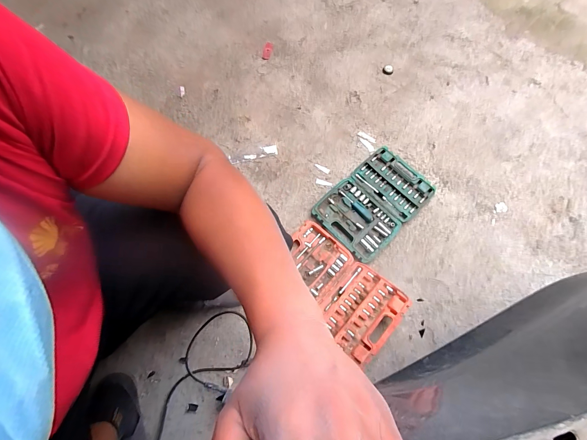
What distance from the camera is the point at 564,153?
1095 mm

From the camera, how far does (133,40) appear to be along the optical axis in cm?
116.1

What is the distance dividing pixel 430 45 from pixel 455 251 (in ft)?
3.211

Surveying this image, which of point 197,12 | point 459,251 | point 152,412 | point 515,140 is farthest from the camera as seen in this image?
point 197,12

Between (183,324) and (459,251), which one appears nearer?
(183,324)

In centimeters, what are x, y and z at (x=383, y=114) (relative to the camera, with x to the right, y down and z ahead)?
(35.9, -42.2, 111.0)

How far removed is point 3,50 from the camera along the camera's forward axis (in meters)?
0.177

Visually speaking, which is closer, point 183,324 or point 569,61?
point 183,324

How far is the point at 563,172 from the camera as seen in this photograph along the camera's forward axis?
1.058 metres

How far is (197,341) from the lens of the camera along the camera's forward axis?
0.782m

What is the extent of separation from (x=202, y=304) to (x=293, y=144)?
0.634 metres

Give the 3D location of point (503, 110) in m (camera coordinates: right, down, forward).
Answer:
(0.872, -0.454, 1.156)

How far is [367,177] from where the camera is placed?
969mm

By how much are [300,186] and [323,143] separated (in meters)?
0.197

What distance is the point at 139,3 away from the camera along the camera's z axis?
120.0 cm

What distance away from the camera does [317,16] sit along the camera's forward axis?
4.069 feet

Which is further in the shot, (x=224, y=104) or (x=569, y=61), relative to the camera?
(x=569, y=61)

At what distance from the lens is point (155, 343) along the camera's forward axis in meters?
0.787

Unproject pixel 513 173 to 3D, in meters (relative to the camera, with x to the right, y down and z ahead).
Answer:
(0.828, -0.175, 1.047)

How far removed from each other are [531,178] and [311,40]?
3.405 feet

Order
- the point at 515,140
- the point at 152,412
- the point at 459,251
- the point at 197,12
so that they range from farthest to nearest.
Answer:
the point at 197,12 > the point at 515,140 > the point at 459,251 > the point at 152,412

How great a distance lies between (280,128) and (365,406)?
3.306ft

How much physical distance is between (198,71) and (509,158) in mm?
1263
